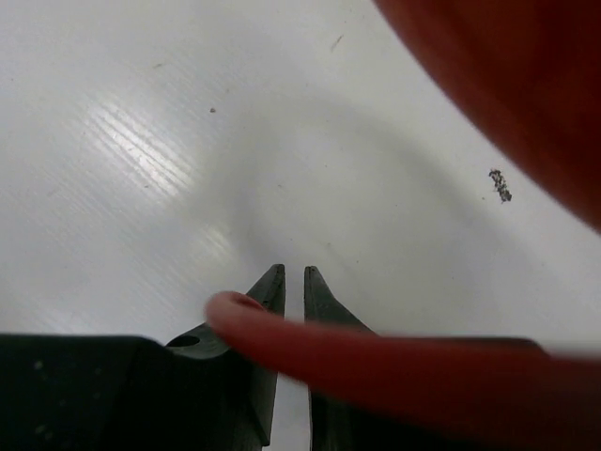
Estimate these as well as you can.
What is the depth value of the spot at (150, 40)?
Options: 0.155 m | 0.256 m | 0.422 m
0.256 m
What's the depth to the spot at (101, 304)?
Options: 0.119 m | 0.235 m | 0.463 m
0.235 m
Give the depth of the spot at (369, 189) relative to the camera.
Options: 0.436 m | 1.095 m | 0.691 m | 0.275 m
0.275 m
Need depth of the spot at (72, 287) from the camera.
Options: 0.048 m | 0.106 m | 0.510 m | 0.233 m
0.233 m
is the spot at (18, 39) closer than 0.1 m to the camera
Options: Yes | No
No
